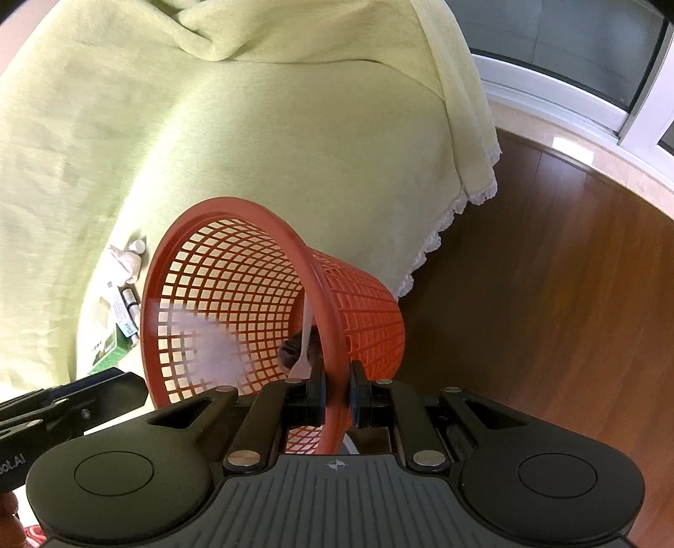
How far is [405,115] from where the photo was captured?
1.226ft

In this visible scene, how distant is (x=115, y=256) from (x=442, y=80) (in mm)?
580

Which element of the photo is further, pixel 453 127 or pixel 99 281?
pixel 99 281

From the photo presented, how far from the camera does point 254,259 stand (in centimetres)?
21.7

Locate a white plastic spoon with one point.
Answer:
(304, 341)

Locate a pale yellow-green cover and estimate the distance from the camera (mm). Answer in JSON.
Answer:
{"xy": [273, 147], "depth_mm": 426}

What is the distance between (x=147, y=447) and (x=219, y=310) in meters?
0.18

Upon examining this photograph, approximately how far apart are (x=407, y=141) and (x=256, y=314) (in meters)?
0.31

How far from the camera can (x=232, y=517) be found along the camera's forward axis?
4.0 centimetres

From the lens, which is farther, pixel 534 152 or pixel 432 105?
pixel 534 152

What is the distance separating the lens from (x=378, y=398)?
97 mm

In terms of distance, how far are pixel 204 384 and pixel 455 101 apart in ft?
1.50

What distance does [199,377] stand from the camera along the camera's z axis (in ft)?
0.69

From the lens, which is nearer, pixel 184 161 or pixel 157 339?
pixel 157 339

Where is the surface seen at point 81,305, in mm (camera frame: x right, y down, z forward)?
(-635, 32, 583)

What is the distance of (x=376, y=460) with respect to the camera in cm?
5.7

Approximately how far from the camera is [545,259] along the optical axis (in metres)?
0.62

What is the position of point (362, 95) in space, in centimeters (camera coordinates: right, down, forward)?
(3.6, -27.7, 38.0)

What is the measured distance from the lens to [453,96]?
1.177ft
